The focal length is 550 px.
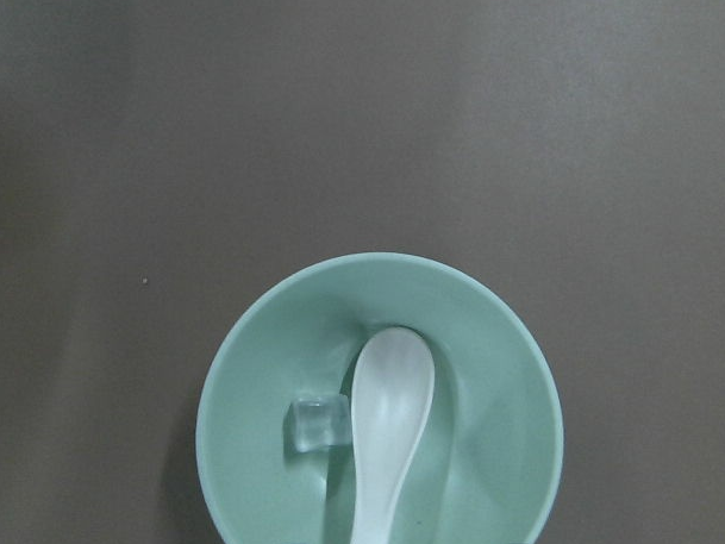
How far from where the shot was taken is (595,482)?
25.5 cm

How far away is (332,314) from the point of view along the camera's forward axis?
242 mm

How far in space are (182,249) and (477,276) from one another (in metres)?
0.143

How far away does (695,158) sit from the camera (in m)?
0.273

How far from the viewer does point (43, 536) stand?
24.8cm

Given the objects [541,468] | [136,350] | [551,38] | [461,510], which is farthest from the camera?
[551,38]

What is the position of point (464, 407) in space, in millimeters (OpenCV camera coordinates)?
(46, 61, 247)

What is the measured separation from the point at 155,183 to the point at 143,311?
0.204 feet

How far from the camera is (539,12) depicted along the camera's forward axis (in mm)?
280

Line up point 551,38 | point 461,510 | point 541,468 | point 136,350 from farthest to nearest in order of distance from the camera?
point 551,38 > point 136,350 > point 461,510 > point 541,468

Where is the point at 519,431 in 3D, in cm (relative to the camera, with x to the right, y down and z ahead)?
(6.2, 6.3, 21.9)

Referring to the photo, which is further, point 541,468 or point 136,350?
point 136,350

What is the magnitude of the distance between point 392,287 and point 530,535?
0.104 meters

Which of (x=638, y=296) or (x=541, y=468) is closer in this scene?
(x=541, y=468)

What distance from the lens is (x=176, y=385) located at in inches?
10.11

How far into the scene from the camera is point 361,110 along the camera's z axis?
0.896 ft

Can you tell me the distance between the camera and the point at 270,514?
0.222 meters

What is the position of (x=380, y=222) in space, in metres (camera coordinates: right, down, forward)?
(0.009, -0.024, 0.267)

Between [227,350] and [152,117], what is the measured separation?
0.136 meters

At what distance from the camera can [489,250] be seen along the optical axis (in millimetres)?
266

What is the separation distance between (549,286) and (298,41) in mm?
174

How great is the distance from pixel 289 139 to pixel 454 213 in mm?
88
